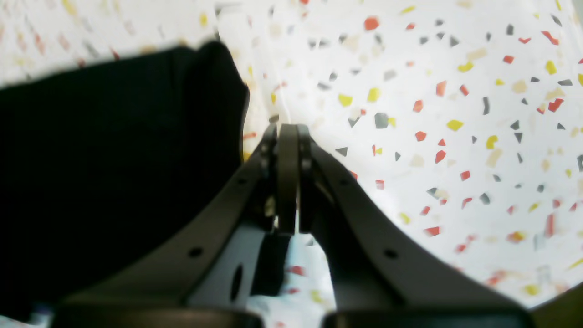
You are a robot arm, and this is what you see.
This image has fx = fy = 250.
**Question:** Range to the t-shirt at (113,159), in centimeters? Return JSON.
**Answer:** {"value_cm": 22.0}

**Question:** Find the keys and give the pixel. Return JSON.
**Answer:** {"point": null}

